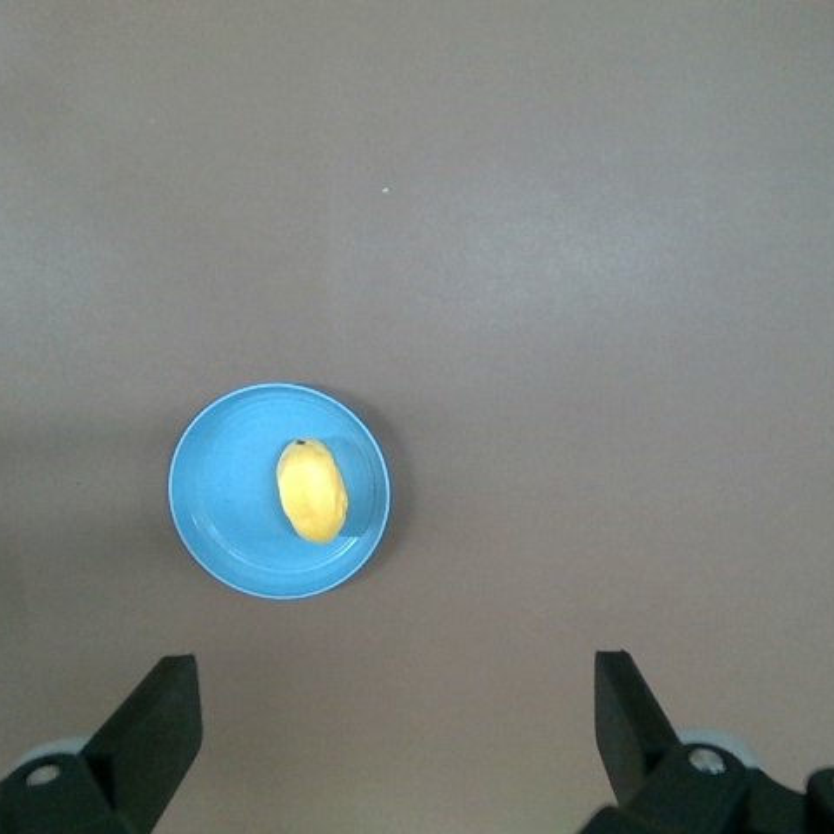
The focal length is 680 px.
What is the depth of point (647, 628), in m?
0.64
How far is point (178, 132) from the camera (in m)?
0.57
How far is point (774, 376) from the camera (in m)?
0.60
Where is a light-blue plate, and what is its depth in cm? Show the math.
Pixel: (235, 529)
Edge pixels: (169, 491), (390, 491)
Apparent span = 390 - 169 = 221 px
True span ≈ 19.8 cm
Distance = focal length · true span / apparent span = 680 · 19.8 / 221 = 60.9 cm
